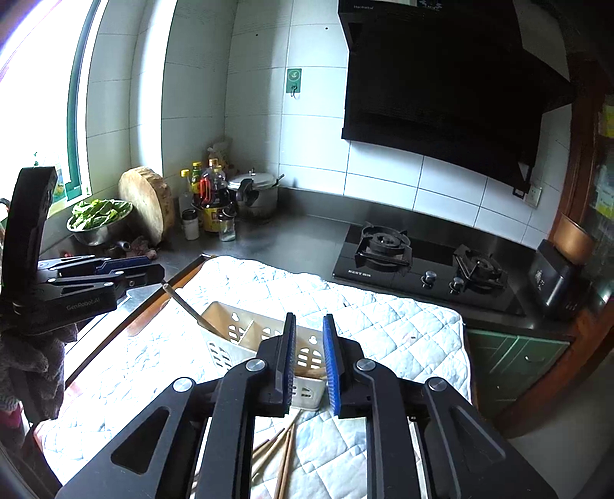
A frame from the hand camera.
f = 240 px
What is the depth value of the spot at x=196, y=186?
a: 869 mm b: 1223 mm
a
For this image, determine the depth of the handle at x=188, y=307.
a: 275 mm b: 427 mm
a
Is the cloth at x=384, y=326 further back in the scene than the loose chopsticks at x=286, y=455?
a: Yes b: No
a
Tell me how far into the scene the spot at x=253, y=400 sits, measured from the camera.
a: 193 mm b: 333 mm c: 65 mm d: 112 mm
c
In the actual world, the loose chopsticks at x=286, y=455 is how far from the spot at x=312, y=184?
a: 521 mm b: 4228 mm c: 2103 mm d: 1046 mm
d
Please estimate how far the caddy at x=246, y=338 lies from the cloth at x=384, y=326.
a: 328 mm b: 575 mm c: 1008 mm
a
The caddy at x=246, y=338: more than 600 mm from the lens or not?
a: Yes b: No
b
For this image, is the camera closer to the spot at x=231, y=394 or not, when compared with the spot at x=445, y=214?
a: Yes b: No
a
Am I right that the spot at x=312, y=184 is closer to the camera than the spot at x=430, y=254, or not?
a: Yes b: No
b
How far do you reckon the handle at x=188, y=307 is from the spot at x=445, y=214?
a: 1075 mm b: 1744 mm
a
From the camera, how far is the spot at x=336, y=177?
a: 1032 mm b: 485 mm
a
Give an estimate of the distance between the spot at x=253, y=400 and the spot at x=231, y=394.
8 mm
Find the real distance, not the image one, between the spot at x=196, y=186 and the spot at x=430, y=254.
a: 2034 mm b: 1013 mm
b
